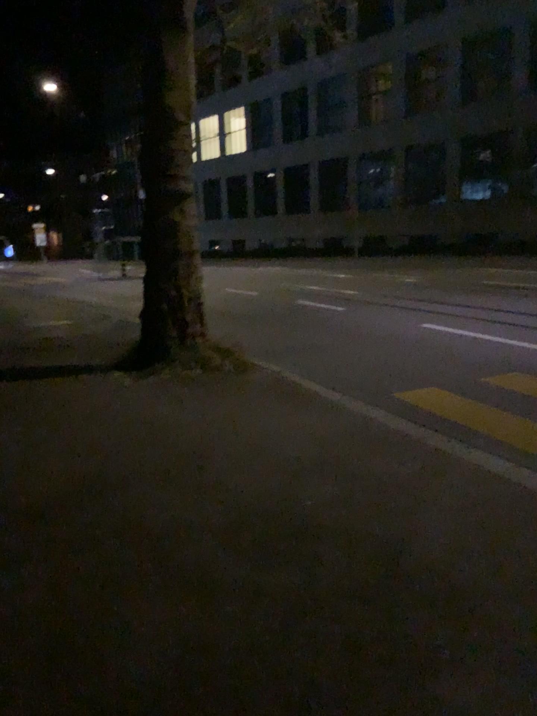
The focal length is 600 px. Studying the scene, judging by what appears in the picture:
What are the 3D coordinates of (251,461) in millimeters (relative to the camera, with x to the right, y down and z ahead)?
(-109, 781, 4199)

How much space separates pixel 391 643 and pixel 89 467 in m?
2.49

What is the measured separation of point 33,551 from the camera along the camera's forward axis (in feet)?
9.84

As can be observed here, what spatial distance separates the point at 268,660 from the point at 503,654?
871 mm

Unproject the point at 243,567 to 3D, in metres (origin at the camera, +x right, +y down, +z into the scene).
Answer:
(-0.11, 1.03, 2.82)

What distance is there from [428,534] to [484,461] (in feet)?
4.12

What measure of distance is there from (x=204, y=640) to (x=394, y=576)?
94 cm

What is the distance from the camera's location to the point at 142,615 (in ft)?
8.07

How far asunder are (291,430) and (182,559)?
207 centimetres

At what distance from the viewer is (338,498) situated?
3.62 metres

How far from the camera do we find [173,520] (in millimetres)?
3305

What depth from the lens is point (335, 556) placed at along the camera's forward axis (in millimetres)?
2932

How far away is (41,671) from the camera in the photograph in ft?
7.03

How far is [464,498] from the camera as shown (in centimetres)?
360

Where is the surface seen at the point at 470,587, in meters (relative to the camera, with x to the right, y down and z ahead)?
(0.90, 1.05, 2.65)

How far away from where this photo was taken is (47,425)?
4.97 metres

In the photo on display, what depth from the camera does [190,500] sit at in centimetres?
356
